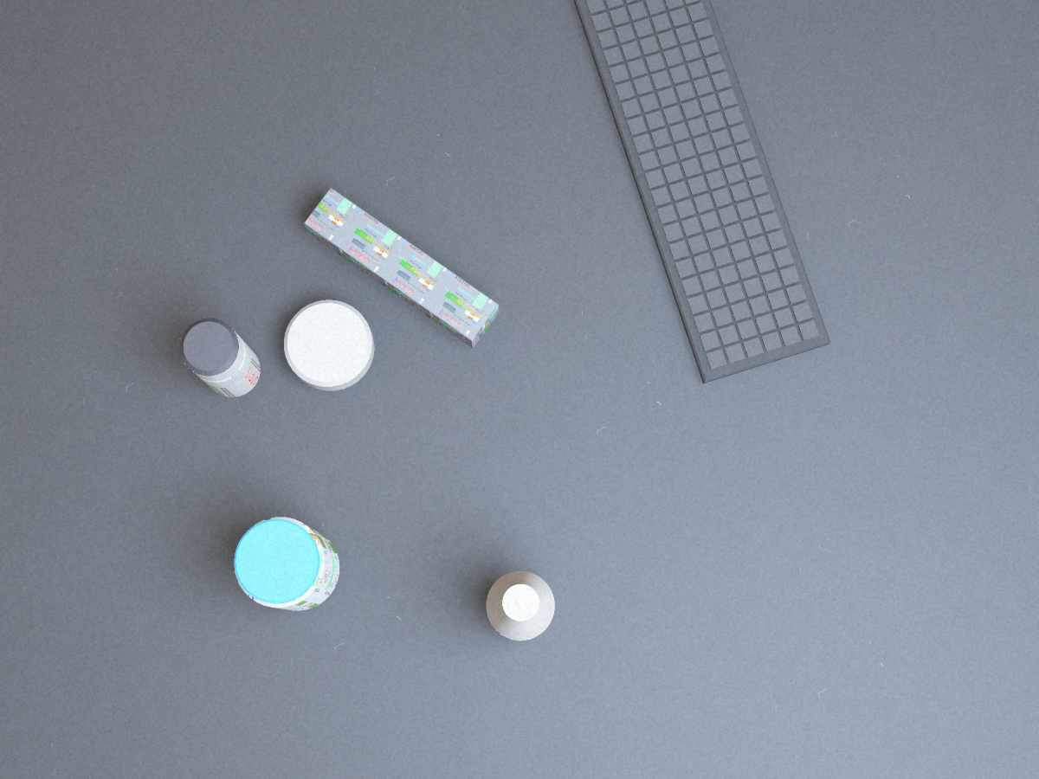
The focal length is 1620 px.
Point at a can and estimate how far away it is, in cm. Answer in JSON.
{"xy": [329, 345], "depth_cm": 155.4}
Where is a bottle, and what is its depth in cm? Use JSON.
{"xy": [520, 605], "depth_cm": 132.1}
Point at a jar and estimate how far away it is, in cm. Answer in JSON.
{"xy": [286, 564], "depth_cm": 140.4}
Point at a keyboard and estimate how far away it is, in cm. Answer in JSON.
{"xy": [703, 183], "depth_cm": 159.9}
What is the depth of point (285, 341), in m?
1.56
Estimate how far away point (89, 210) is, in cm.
161.0
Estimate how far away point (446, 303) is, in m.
1.55
